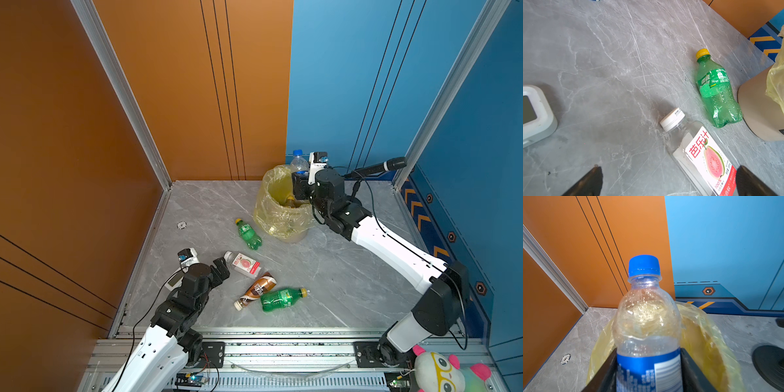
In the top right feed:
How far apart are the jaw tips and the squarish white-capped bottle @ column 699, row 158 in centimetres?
about 11.7 cm
